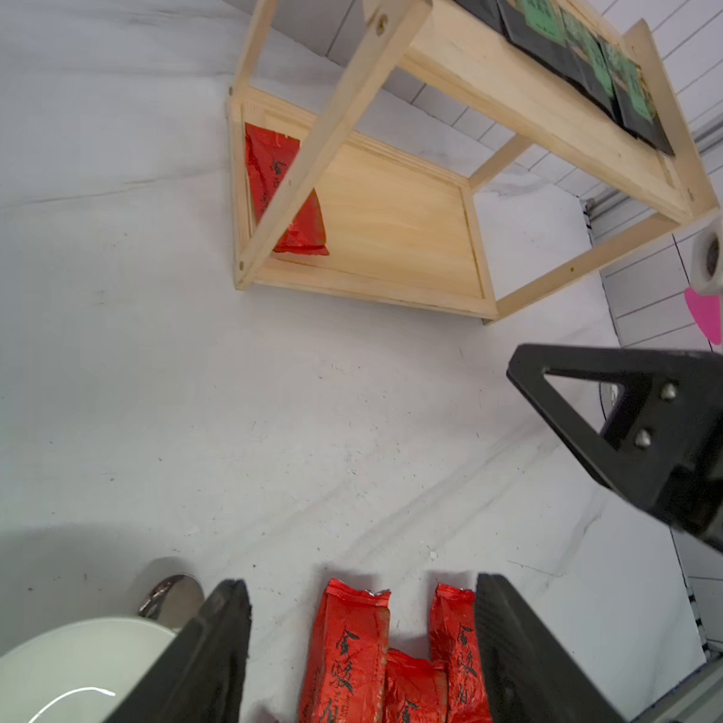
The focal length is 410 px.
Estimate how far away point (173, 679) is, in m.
0.06
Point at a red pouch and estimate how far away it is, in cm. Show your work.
Location: (341, 696)
Edges: (309, 650), (386, 657)
Size in the image = sqrt((386 - 309)^2 + (657 - 650)^2) = 77 px
Physical size ≈ 5.2 cm
Distance = focal length * physical size / size in the image = 410 * 5.2 / 77 = 27.7 cm
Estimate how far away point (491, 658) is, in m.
0.08
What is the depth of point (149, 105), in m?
0.33
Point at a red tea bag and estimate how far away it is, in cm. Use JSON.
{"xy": [417, 679], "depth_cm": 28.8}
